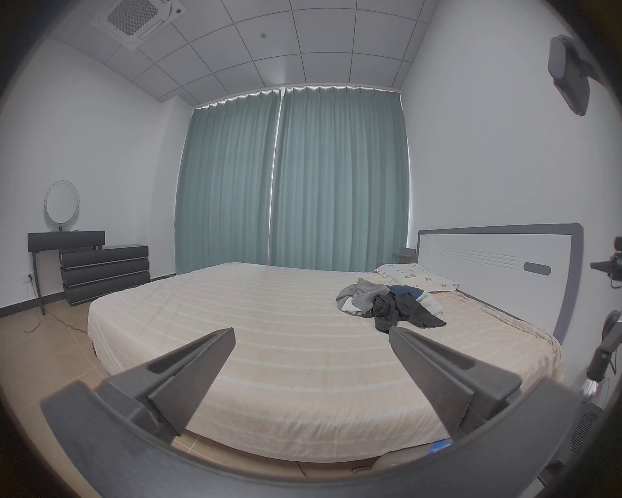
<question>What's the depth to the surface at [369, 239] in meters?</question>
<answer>About 1.92 m.</answer>
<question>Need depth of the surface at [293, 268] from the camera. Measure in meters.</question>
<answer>About 1.67 m.</answer>
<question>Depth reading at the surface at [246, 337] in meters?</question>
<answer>About 0.49 m.</answer>
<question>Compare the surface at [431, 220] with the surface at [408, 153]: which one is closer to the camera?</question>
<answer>The surface at [431, 220].</answer>
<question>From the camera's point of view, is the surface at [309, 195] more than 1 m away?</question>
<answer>Yep.</answer>
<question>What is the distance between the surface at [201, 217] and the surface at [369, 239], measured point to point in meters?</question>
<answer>About 2.28 m.</answer>
